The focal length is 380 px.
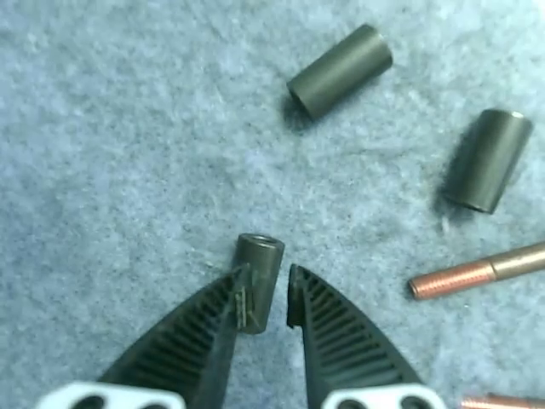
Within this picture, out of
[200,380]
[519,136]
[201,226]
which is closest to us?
[200,380]

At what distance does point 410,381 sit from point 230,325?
50 mm

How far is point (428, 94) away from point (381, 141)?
2.4cm

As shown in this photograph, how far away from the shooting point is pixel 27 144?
14.9cm

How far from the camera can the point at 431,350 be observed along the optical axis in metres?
0.15

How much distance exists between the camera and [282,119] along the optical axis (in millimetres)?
146

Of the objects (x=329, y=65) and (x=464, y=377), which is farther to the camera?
(x=464, y=377)

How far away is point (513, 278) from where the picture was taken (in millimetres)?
149

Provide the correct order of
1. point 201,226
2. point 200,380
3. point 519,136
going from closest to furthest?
point 200,380, point 519,136, point 201,226

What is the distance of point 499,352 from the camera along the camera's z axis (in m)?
0.15

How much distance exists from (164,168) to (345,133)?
0.07 metres

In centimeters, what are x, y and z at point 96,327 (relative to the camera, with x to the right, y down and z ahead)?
(-7.5, 5.0, 15.6)

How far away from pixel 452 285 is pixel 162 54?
139mm

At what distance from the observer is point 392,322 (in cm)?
15.3

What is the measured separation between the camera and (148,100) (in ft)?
0.48

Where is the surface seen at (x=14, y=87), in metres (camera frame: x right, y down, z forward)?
(-0.103, -0.045, 0.147)

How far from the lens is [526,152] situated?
145 mm

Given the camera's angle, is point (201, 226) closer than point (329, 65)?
No

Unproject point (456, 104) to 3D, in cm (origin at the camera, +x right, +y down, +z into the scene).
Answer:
(6.5, -3.7, 14.4)

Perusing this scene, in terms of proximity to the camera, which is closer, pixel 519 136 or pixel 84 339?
pixel 519 136

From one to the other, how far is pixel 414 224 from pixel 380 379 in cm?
7.9

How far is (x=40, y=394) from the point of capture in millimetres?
159
